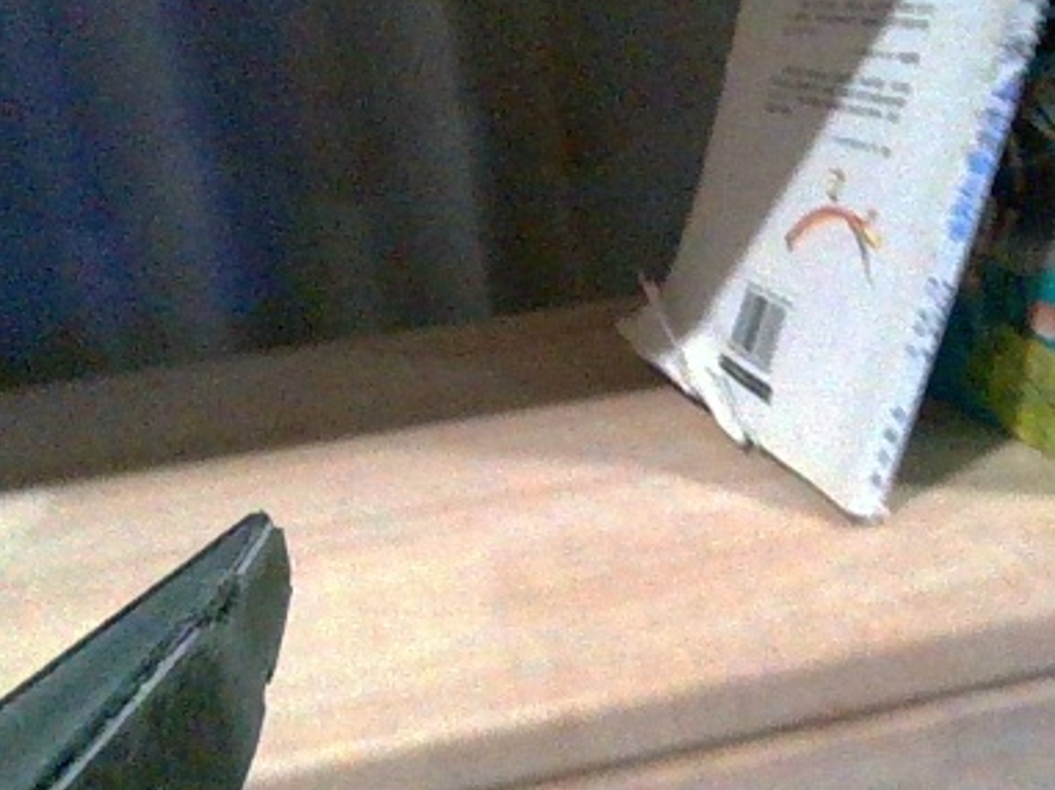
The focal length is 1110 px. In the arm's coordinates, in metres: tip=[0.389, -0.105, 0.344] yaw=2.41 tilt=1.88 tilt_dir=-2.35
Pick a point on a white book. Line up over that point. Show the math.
White book: pixel (890, 125)
Spot straight below the gripper: below the image
Gap right in the image ≈ 0.068 m
Gap up in the image ≈ 0.207 m
Image right, in the arm's axes = (cos(yaw), sin(yaw)) = (cos(2.41), sin(2.41)) = (-0.744, 0.668)
Image up, in the arm's axes = (-sin(yaw), cos(yaw)) = (-0.668, -0.744)
Move = gap right × image right + gap up × image up = 0.068 × (-0.744, 0.668) + 0.207 × (-0.668, -0.744) = (-0.189, -0.109) m
Target = tip + move = (0.389, -0.105) + (-0.189, -0.109) = (0.200, -0.214) m
Length of the move = √((-0.189)² + (-0.109)²) = 0.218 m
Lined up before moving (within 0.02 m)? 0.218 ≥ 0.02, so no
